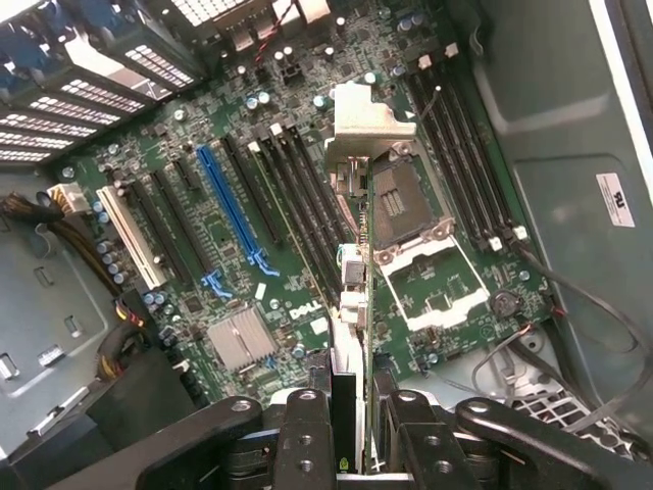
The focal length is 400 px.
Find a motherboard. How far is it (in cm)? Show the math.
Pixel: (220, 218)
Opposite edges: (141, 296), (495, 138)
Size in the image = sqrt((495 - 141)^2 + (296 - 138)^2) = 388 px
Physical size: about 30.7 cm
Depth = focal length * physical size / size in the image = 400 * 30.7 / 388 = 31.6 cm
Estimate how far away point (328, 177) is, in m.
0.31
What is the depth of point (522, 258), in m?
0.32
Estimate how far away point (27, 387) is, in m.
0.22
